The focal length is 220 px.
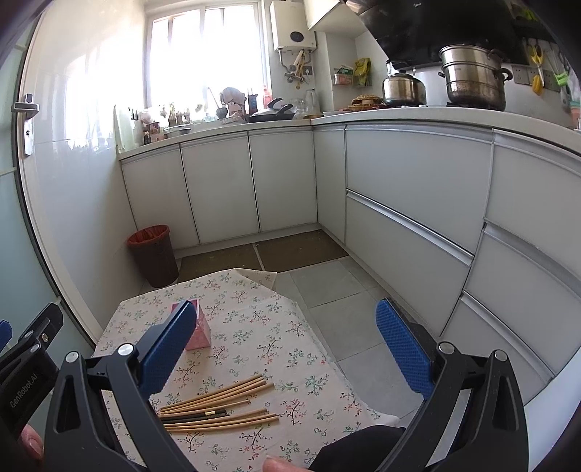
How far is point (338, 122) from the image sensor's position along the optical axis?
3.149ft

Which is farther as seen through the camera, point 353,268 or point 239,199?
point 239,199

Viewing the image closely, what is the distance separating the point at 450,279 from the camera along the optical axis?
0.532m

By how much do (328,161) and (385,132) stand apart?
51.6 centimetres

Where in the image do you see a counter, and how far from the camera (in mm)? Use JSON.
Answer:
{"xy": [399, 114], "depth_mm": 562}

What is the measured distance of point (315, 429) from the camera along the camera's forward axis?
28.4 centimetres

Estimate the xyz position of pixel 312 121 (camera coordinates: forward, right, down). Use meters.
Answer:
(1.196, 0.154, -0.704)

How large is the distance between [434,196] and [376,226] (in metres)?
0.355

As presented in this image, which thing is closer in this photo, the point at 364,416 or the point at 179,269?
the point at 364,416

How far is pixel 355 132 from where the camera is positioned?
2.826ft

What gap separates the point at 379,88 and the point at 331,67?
39.2 centimetres

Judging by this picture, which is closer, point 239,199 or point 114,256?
point 114,256

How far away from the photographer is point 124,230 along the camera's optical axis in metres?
1.020

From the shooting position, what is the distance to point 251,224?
1427 millimetres

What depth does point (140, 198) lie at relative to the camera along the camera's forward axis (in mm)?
1134

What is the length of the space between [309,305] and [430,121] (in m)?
0.842

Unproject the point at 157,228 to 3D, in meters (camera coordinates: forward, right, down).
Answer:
(1.181, -0.769, -0.070)

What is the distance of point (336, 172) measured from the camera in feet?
3.702
